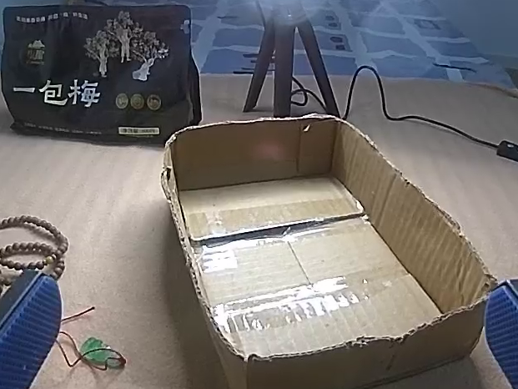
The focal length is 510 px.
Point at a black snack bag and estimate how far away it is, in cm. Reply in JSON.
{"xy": [86, 70], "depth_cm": 55.1}
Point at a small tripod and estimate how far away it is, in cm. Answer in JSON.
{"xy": [285, 17], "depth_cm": 53.7}
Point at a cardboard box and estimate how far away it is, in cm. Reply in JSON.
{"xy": [331, 277], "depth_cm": 37.1}
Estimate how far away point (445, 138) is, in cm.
60.0
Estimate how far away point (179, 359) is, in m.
0.30
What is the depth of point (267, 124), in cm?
47.4
